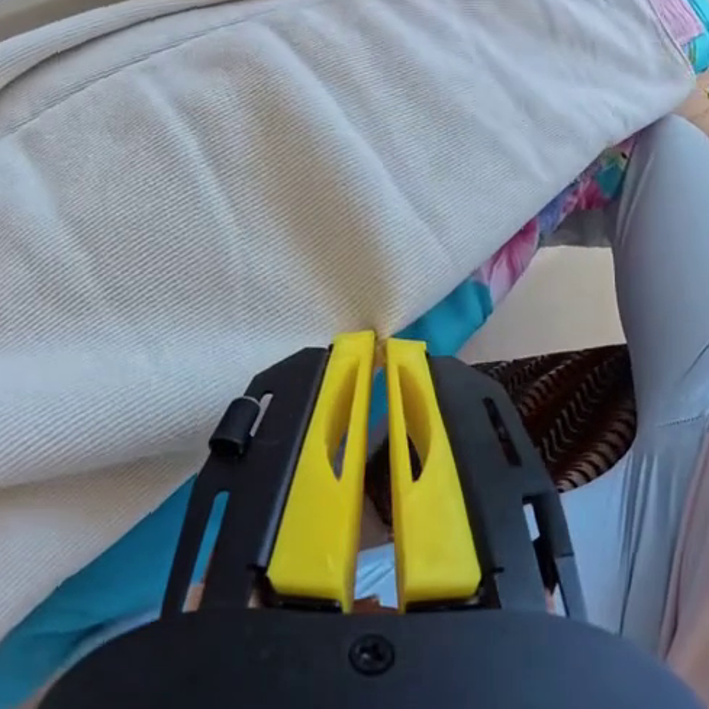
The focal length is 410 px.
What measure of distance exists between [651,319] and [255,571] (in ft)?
1.30

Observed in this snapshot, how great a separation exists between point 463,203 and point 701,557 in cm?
24.1

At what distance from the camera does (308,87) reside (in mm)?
177

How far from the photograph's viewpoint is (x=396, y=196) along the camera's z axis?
7.49 inches

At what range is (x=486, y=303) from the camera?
292 millimetres

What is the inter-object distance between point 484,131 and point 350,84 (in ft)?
0.28

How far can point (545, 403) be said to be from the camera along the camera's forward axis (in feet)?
1.54

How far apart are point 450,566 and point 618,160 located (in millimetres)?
513

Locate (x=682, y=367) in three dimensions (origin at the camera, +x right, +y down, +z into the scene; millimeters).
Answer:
(267, 14, 267)

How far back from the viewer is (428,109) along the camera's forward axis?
20.3 cm

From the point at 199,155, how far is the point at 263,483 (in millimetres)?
154

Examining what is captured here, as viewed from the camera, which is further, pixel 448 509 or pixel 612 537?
pixel 612 537

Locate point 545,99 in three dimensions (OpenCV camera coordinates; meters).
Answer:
(0.136, -0.185, 0.238)

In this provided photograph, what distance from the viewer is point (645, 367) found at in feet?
1.04

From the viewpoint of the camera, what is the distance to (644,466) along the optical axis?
0.827 feet

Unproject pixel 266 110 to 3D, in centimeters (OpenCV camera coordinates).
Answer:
(-4.5, -11.6, 17.3)

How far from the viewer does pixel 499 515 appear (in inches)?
2.77

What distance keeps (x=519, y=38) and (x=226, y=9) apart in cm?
21.0

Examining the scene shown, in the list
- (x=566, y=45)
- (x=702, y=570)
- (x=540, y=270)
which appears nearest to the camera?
(x=702, y=570)

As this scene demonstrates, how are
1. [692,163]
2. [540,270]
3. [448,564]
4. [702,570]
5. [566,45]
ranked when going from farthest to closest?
[540,270]
[692,163]
[566,45]
[702,570]
[448,564]

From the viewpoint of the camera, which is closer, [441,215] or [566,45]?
[441,215]

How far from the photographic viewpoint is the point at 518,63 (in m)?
0.23

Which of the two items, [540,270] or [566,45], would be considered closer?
[566,45]
